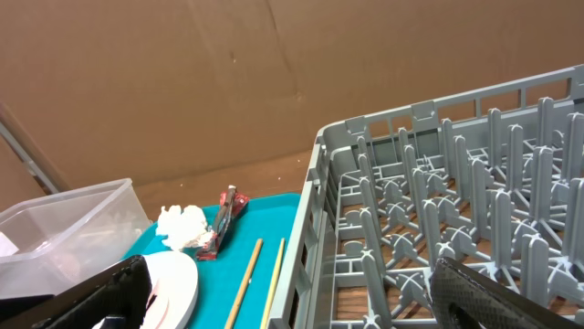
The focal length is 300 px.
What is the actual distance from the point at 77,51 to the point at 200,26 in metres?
0.309

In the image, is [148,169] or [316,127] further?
[148,169]

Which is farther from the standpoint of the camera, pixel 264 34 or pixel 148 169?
pixel 148 169

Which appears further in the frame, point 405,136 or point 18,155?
point 18,155

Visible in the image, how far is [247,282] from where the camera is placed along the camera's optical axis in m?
0.347

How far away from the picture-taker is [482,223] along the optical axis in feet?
0.975

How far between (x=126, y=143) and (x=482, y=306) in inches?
32.12

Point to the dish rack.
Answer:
(438, 210)

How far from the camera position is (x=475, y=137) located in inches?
15.84

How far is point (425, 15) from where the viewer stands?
0.485 m

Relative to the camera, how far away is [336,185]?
44.6cm

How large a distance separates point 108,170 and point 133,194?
1.221 feet

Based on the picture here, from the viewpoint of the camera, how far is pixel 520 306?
0.062m

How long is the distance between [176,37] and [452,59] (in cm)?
51.6

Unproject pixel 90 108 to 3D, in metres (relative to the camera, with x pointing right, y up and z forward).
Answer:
(-0.482, 0.133, 0.713)

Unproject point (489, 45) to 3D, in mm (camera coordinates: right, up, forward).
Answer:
(331, 195, 485)

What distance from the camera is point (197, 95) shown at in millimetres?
636

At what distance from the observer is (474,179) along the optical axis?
0.931 ft
